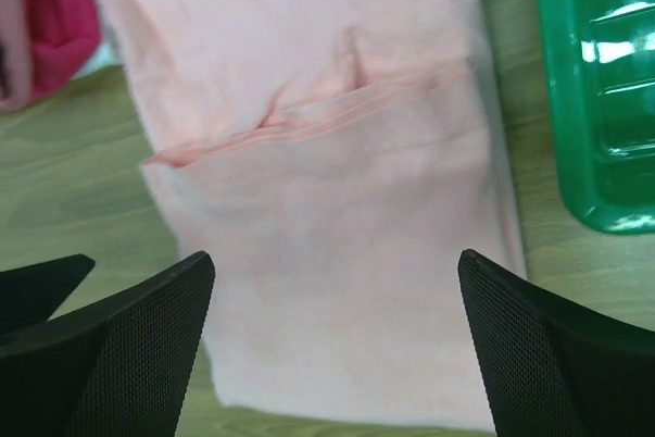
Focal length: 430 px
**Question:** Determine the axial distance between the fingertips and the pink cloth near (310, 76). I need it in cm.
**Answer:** approximately 11.6 cm

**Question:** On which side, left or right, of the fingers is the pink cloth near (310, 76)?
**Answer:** left

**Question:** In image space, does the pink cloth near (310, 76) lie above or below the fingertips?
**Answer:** above

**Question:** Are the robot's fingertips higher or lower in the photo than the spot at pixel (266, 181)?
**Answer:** lower

